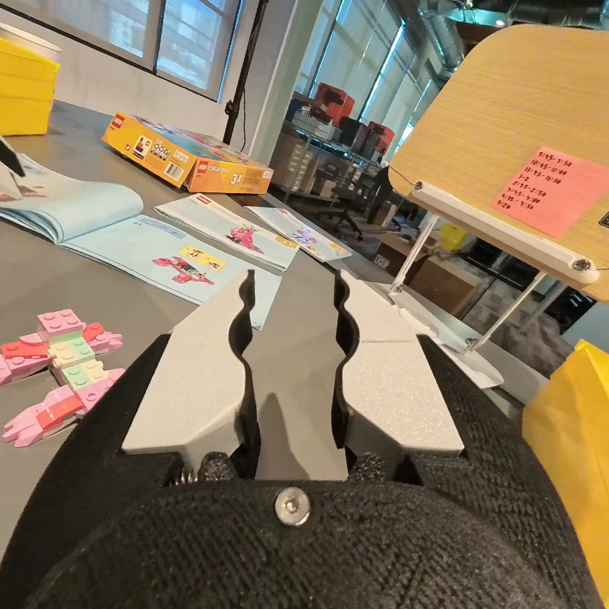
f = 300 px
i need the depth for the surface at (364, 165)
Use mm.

4735 millimetres, roughly.

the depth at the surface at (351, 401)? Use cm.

Roughly 7.3 centimetres.

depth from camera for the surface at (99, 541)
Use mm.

Estimated at 46 millimetres.

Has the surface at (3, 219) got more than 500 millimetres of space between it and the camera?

No

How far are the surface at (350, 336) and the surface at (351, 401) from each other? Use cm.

Around 2.9 centimetres, point to point.

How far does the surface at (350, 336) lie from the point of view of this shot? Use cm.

9.9 centimetres.

